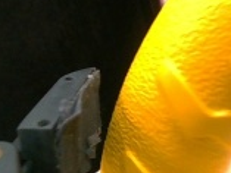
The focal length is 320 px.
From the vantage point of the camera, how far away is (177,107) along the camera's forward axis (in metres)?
0.078

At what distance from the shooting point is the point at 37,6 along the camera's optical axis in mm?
1121

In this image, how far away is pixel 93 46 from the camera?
124.0cm

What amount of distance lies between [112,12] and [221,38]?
1.222m

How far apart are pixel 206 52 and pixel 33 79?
3.693ft

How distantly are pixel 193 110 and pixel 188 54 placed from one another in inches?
0.54

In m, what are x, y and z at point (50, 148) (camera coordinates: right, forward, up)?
(-0.014, 0.075, -0.014)

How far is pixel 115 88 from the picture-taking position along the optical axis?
1.319 metres

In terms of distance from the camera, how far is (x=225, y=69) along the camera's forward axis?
7.3cm

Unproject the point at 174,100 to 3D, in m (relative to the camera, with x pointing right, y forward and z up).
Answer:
(0.015, 0.079, -0.003)

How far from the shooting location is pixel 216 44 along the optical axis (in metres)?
0.072

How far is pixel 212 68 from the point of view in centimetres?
7.4

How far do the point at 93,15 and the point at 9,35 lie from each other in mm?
303

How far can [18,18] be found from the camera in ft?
3.614

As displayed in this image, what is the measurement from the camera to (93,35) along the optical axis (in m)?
1.233

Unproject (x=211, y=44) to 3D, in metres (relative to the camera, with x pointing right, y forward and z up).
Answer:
(0.023, 0.073, 0.010)

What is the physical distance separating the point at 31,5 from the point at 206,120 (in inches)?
43.78
